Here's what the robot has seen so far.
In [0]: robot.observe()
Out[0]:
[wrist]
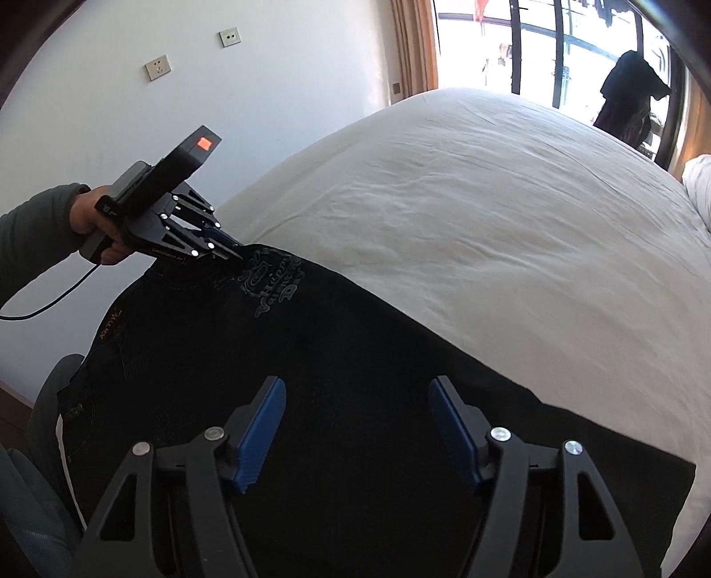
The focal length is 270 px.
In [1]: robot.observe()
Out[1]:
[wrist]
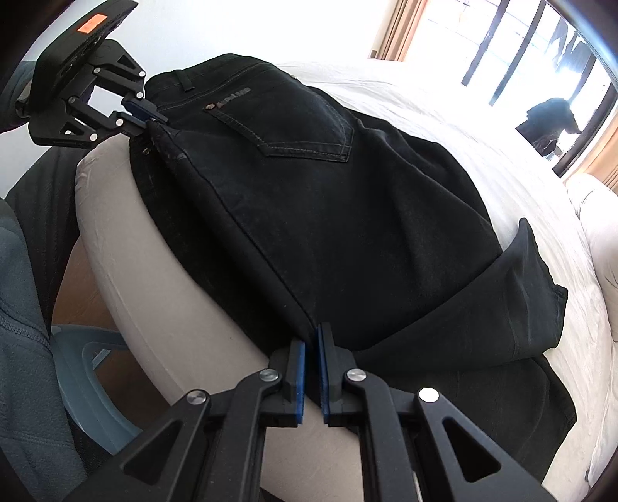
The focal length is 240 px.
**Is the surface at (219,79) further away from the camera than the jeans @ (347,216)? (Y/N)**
Y

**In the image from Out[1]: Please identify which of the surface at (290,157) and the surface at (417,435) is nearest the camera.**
I'd say the surface at (417,435).

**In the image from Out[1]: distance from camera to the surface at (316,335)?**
Depth: 0.112 m.

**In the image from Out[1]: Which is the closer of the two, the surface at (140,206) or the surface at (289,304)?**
The surface at (289,304).

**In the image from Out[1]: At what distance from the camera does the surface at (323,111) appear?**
Its depth is about 0.180 m.

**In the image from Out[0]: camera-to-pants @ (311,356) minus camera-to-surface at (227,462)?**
Estimated 0.140 m.

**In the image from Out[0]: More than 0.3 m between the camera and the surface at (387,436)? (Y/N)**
N

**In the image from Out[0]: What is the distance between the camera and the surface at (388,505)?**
Estimated at 0.139 m.

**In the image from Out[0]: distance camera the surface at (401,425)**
The surface at (401,425) sits about 0.169 m away.

